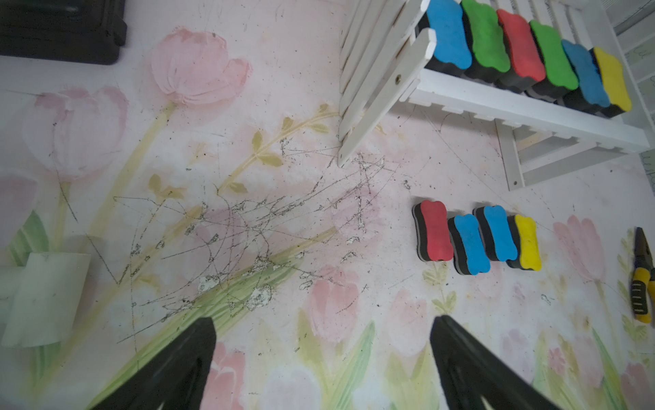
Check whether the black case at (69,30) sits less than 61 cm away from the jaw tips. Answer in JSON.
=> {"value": true}
